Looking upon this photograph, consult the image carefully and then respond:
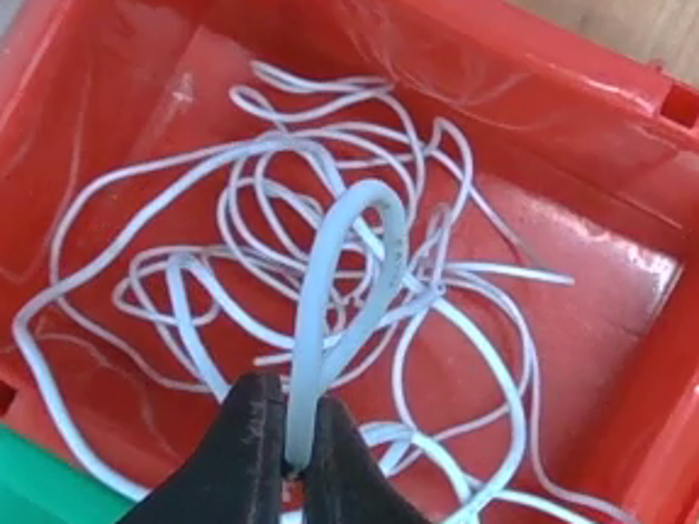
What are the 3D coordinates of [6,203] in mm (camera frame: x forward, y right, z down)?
(226, -75, -13)

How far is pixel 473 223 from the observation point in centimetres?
27.6

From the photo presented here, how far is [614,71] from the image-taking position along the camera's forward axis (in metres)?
0.20

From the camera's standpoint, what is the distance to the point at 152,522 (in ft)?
0.30

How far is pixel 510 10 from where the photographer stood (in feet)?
0.67

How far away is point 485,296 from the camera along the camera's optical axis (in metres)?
0.28

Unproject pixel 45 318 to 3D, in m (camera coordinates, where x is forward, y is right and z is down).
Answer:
(0.259, -0.076, 0.014)

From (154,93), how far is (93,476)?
11.3 centimetres

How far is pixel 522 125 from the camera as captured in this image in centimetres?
24.2

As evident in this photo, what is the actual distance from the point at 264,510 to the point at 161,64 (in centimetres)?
19.0

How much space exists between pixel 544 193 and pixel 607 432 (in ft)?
0.20

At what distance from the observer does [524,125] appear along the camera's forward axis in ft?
0.80

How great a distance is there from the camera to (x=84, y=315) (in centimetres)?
27.3

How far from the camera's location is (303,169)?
0.27m

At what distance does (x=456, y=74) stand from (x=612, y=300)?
3.18 inches

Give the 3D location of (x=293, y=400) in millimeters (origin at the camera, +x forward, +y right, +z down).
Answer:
(133, -7, 18)
